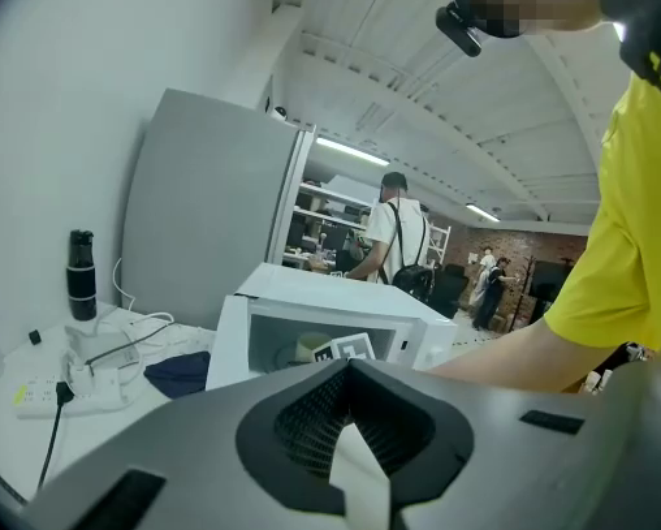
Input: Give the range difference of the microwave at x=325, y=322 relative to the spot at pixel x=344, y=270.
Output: -163.7 cm.
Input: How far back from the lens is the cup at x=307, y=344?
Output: 43.6 cm.
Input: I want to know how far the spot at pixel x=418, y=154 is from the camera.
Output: 289.6 cm.
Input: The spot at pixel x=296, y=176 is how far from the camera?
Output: 63.8 cm.
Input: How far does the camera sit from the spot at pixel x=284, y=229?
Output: 66.5 cm.
